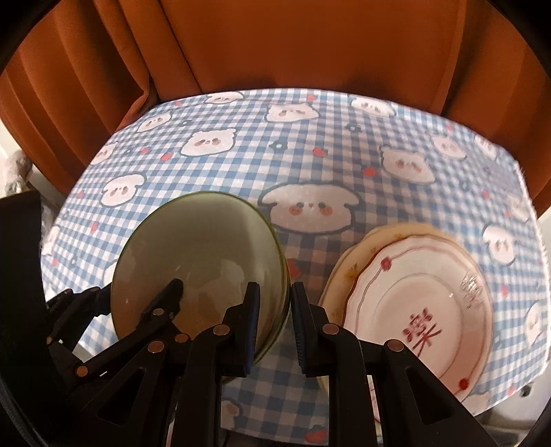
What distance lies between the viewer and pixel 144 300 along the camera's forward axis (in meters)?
0.136

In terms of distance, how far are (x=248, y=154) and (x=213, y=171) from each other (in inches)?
2.34

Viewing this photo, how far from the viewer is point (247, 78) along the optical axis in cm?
39.6

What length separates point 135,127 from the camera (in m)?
0.415

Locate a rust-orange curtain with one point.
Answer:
(276,45)

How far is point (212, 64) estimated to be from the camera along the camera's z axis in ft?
1.182

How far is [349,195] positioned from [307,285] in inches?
5.06

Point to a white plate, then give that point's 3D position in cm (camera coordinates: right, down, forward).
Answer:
[424,303], at (14.5, 6.5, 16.0)

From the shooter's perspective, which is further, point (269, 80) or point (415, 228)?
point (269, 80)

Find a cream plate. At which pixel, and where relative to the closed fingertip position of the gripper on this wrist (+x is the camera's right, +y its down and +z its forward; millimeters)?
(348, 272), offset (61, -6, 39)

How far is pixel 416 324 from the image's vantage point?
0.153 metres

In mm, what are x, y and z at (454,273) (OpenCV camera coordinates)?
(182, 38, 153)

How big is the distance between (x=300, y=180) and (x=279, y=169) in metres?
0.036

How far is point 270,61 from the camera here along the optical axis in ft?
1.134

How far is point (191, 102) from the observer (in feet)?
1.404

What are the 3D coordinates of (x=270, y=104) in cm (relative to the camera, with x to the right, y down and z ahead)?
(-0.7, -26.9, 37.5)

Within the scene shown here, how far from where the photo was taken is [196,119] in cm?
38.1

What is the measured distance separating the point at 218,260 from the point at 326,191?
0.166 m

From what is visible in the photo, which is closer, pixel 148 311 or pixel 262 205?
pixel 148 311

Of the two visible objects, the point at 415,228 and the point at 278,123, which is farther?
the point at 278,123
